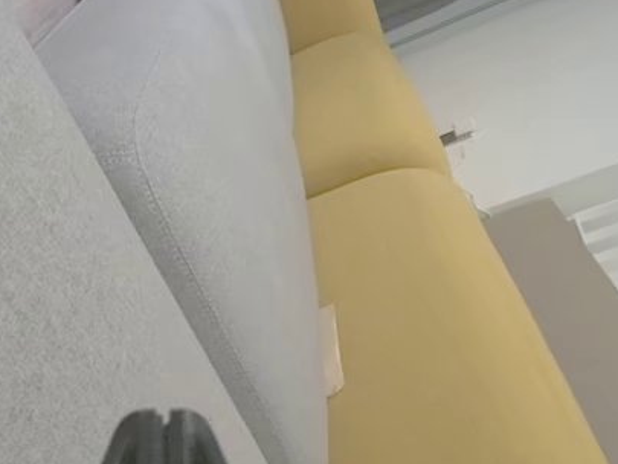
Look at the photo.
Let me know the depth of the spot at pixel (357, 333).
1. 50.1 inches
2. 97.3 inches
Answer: 1
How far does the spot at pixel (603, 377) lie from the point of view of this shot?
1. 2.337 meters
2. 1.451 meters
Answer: 2
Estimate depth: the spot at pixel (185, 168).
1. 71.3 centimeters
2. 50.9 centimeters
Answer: 1
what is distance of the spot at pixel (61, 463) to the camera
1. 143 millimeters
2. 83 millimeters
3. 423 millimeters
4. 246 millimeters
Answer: 4
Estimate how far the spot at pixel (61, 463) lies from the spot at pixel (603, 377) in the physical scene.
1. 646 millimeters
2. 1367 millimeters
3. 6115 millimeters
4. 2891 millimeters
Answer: 2
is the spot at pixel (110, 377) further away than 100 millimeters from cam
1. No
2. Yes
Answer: 2
